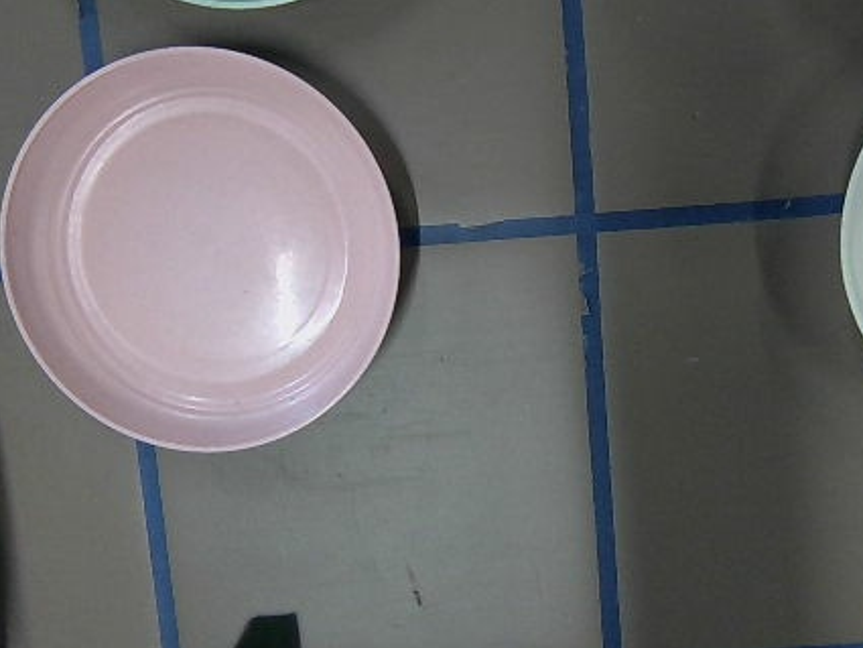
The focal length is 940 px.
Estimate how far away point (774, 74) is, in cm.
46.6
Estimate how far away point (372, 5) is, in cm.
47.0
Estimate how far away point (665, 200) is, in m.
0.477
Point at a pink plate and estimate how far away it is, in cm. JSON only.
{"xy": [200, 240], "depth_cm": 48.5}
